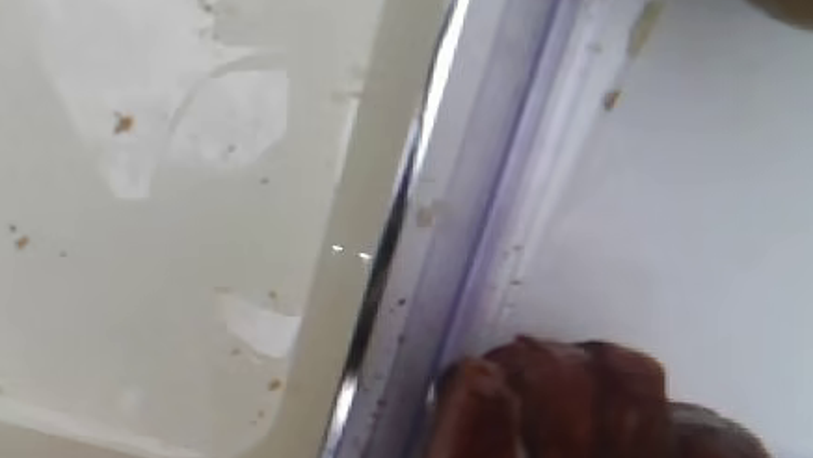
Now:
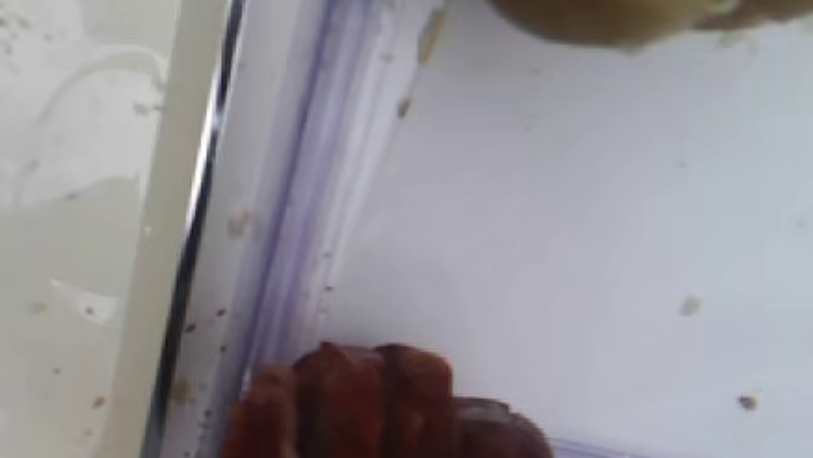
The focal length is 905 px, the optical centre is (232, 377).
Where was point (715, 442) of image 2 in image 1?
out of view
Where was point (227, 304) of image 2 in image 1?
[408, 294]
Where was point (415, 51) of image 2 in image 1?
[626, 42]
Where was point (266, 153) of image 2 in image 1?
[462, 143]
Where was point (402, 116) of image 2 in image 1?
[609, 108]
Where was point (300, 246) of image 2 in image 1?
[489, 238]
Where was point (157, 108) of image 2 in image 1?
[355, 95]
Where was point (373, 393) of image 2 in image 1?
[579, 387]
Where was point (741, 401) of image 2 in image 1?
out of view
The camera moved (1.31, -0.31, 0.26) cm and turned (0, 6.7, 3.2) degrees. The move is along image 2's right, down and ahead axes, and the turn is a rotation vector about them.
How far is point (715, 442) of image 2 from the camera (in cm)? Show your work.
Same point in image 1: out of view, so can't triangulate
Estimated depth: about 18.3 cm
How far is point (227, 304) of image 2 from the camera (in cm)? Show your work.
Same point in image 1: (408, 294)
Lens distortion: small
Corrected for the turn = (408, 294) rotated by (0, -6.7, -3.2) degrees = (295, 289)
Disparity in x = 295 - 227 = 68 px
Pixels from centre = 295 - 232 = 63 px
Depth = (focal length * move right - pixels from centre * move ahead) / disparity = (905 * 1.31 - 63 * 0.26) / 68 = (1185.55 - 16.38) / 68 = 1169.17 / 68 = 17.2 cm
